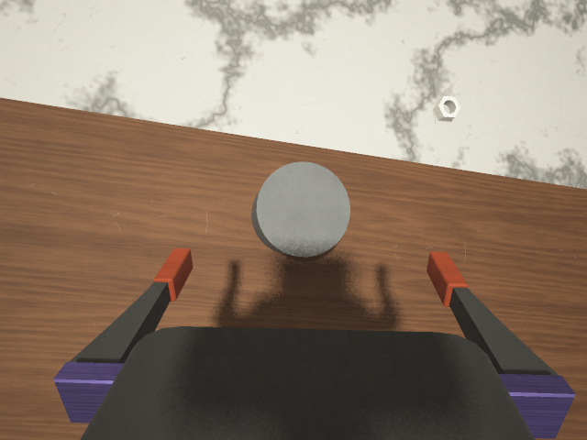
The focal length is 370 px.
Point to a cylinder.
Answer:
(301, 210)

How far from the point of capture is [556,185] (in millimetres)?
307

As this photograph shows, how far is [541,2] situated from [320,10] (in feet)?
0.639

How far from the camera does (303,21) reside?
278mm

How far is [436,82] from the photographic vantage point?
0.294 meters

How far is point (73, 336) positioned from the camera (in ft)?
0.777

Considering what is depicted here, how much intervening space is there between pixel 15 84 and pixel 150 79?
0.084 metres

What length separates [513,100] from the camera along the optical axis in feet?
1.001

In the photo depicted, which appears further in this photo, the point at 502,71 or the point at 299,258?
the point at 502,71

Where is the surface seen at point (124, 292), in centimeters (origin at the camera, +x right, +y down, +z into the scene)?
(-11.1, 4.8, 24.4)

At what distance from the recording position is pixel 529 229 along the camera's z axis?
300 millimetres

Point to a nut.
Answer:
[451, 106]

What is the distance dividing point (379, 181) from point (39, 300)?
9.51 inches

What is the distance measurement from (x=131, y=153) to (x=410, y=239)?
208 mm

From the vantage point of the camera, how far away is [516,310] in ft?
0.962

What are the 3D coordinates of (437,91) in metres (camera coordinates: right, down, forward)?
(0.114, -0.101, 0.294)

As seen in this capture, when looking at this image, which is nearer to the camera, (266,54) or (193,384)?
(193,384)

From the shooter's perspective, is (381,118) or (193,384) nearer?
(193,384)

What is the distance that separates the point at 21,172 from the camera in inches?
9.36
